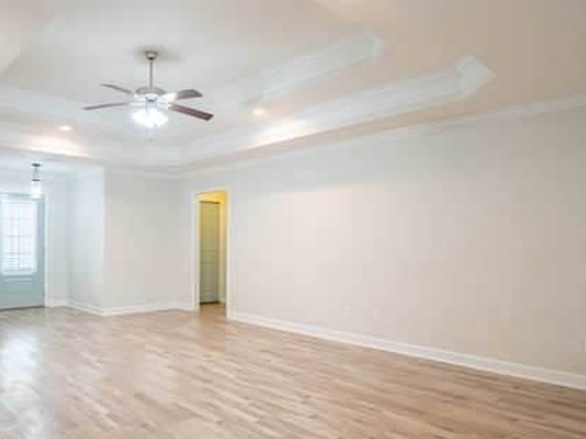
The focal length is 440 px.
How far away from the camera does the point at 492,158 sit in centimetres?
464

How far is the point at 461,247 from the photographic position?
4.76 meters

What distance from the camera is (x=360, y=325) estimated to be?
5.45m

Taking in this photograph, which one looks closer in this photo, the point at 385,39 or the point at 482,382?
the point at 385,39

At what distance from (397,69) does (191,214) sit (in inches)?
194

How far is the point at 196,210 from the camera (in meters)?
7.99

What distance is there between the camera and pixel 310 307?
6.00 meters

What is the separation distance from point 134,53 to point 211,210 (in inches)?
209

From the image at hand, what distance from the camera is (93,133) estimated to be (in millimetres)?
6054

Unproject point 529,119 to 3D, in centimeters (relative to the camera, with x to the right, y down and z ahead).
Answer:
(219, -92, 444)

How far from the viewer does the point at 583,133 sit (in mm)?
4174

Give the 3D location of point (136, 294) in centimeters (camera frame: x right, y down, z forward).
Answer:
(-283, 136, 755)

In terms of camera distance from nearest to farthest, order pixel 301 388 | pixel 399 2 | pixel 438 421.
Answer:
pixel 399 2, pixel 438 421, pixel 301 388

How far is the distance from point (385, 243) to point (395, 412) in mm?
2370

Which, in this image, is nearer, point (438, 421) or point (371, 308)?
point (438, 421)

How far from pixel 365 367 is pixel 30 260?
6.72 meters

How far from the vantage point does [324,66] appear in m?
4.28

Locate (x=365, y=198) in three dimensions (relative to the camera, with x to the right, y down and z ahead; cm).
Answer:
(87, -23, 553)

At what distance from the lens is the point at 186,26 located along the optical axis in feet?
11.6

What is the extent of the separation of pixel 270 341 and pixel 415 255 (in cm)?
208

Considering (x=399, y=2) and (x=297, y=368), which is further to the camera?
(x=297, y=368)

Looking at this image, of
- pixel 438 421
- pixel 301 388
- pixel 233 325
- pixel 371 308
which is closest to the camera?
pixel 438 421

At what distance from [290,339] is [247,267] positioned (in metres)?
1.65
